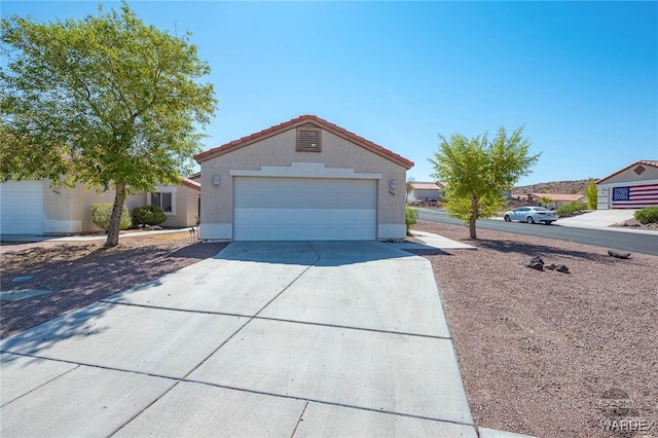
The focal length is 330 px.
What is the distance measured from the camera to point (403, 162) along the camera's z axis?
12734 millimetres

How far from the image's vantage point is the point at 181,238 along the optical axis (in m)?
14.1

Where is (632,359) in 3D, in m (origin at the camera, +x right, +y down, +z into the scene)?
(3.47, 1.60, 3.80)

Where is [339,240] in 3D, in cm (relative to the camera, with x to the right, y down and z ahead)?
(41, 81, 1273)

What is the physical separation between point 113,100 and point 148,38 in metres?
2.29

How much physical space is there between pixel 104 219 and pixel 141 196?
360 cm

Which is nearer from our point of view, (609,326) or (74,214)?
(609,326)

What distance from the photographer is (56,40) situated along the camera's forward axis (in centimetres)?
973

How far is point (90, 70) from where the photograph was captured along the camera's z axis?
1009 cm

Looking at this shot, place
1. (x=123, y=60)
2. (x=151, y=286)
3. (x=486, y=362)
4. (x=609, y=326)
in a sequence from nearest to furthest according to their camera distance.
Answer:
(x=486, y=362) → (x=609, y=326) → (x=151, y=286) → (x=123, y=60)

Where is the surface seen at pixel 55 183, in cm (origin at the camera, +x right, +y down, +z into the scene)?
(-952, -123, 1156)

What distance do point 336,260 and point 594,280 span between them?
19.2 ft

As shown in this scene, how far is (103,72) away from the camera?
10289 millimetres

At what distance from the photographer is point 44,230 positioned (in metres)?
15.1

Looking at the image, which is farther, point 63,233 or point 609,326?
point 63,233

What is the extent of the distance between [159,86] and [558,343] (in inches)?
492

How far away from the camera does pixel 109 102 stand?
1088cm

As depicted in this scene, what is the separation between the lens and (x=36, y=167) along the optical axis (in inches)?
412

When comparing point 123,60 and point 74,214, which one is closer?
point 123,60

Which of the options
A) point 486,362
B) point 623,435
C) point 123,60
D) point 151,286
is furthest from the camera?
point 123,60

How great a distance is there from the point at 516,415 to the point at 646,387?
5.08 ft

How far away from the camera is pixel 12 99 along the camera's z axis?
9.91 meters

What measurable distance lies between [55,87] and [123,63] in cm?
242
